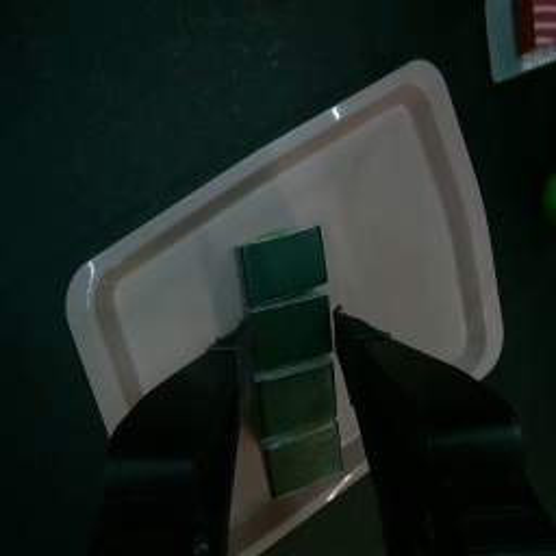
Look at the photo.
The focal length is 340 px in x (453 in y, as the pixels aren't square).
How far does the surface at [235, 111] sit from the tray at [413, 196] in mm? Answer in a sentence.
Going straight from the tray at [413, 196] to the surface at [235, 111] covers 106 mm.

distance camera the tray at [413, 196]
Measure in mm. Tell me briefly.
The tray at [413, 196] is at a depth of 195 mm.

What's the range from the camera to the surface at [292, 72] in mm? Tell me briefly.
The surface at [292, 72] is at a depth of 173 mm.

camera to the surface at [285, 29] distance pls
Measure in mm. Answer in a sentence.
In camera coordinates, the surface at [285, 29] has a depth of 171 mm.

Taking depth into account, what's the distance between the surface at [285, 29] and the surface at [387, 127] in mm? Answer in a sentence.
The actual distance between the surface at [285, 29] and the surface at [387, 127] is close to 67 mm.

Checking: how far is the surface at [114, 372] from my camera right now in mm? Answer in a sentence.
The surface at [114, 372] lies at roughly 163 mm from the camera.

